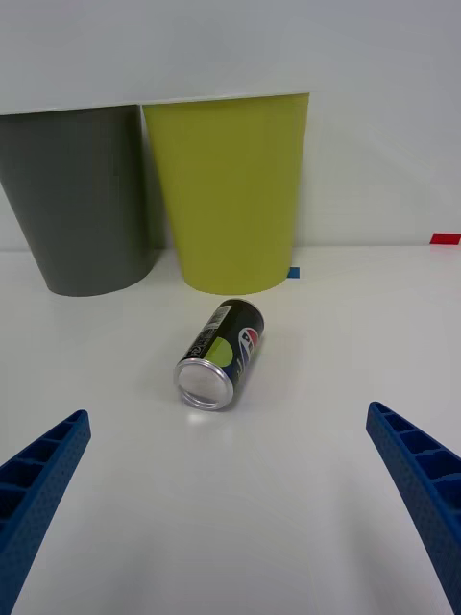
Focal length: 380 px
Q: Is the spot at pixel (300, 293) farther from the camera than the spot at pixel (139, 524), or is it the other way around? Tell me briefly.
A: The spot at pixel (300, 293) is farther.
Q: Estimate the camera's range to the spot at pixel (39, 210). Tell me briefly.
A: That's 451 mm.
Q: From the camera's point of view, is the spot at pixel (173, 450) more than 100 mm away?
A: yes
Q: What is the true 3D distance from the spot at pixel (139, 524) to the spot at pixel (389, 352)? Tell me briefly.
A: They're about 274 mm apart.
